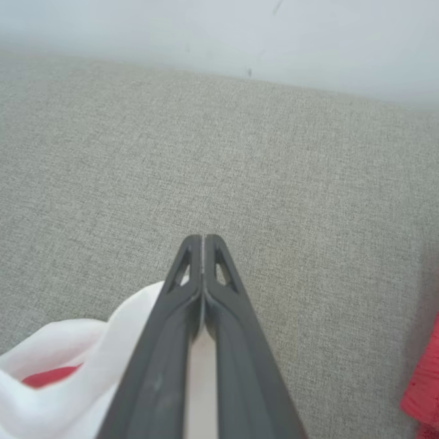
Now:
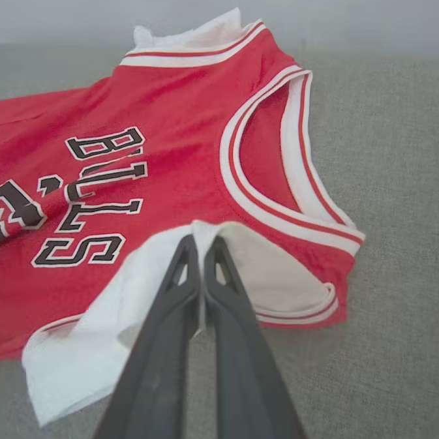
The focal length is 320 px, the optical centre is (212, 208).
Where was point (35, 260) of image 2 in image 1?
moved
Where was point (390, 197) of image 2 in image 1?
[323, 236]
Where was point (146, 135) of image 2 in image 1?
moved
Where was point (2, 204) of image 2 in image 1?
moved
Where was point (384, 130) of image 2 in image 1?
[320, 165]
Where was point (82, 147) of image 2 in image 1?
moved
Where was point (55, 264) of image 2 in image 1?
moved
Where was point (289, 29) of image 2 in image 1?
[236, 57]
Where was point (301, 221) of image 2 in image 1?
hidden
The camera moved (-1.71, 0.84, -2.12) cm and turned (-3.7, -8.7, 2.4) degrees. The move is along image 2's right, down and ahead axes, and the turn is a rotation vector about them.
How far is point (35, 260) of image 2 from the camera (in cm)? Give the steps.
Match in image 1: it moved, so can't triangulate
Depth ≈ 22.7 cm
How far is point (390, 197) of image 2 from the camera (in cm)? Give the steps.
Match in image 1: (323, 236)
Lens distortion: small
Without the rotation = (323, 236) rotated by (3.7, 8.7, -2.4) degrees = (381, 210)
Shift in y = 210 - 197 = 13 px
Pixels from centre = 210 - 208 = 2 px
Depth = (focal length * move down - pixels from centre * move ahead) / shift = (320 * 0.84 - 2 * (-2.12)) / 13 = (268.8 - (-4.24)) / 13 = 273.04 / 13 = 21.0 cm
